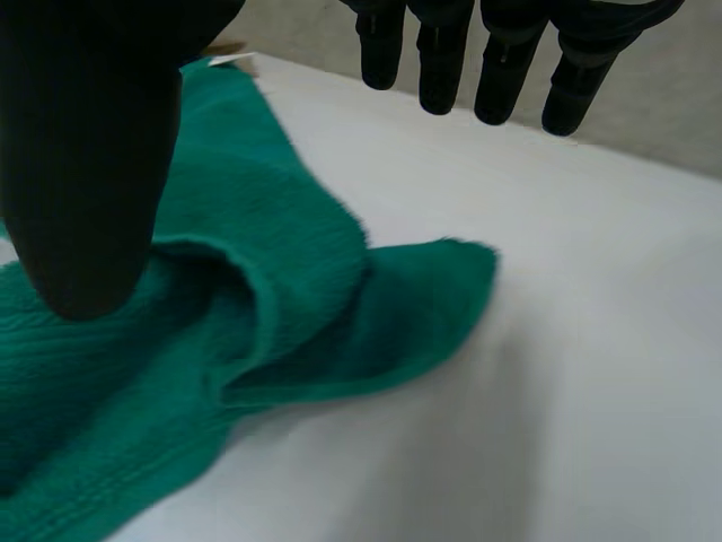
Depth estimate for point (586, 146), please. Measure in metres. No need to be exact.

around 0.59 metres

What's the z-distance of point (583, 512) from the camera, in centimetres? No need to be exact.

around 17 centimetres

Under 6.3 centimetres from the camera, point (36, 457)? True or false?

false

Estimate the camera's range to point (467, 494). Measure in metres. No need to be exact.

around 0.17 metres

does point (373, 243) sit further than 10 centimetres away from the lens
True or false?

true

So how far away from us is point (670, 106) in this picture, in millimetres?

around 534 millimetres

